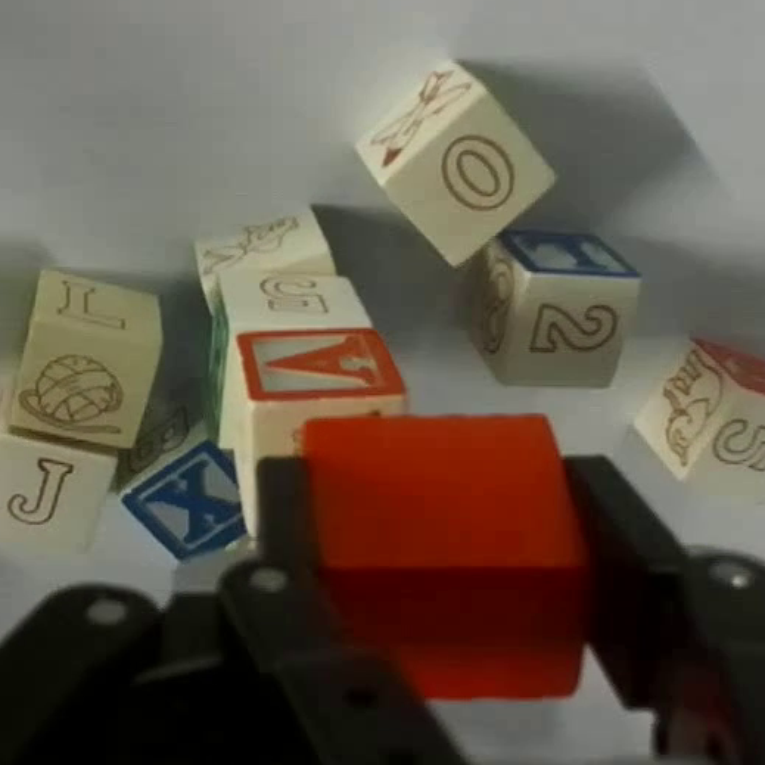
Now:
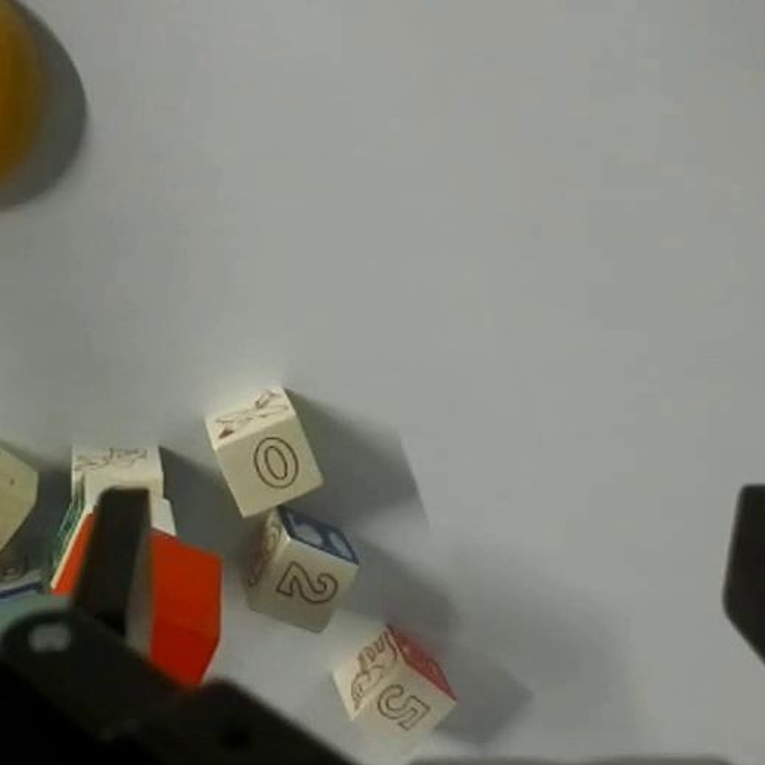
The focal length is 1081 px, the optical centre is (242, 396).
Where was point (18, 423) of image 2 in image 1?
[108, 244]
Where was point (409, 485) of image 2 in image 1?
[679, 139]
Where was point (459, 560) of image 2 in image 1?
out of view
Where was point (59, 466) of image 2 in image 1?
[183, 277]
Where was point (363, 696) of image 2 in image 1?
[689, 446]
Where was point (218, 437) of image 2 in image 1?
[382, 164]
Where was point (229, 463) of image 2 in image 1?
[409, 197]
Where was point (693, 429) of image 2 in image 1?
out of view
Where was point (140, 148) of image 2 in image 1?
out of view
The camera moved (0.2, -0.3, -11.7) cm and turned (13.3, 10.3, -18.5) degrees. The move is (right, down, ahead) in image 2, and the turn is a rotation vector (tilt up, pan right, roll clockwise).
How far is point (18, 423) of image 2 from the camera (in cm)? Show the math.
Same point in image 1: (108, 244)
Lens distortion: small
Without the rotation = (108, 244) rotated by (-13.3, -10.3, 18.5) degrees = (-74, 424)
Parallax in x = -74 - 18 = -92 px
Pixels from centre = -74 - 242 = -316 px
Depth = (focal length * move right - pixels from centre * move ahead) / parallax = (1081 * 0.2 - (-316) * (-11.7)) / (-92) = (216.2 - 3697.2) / (-92) = -3481 / (-92) = 37.8 cm
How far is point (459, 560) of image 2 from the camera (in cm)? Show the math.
Same point in image 1: out of view, so can't triangulate
Depth by eye ≈ 42.7 cm
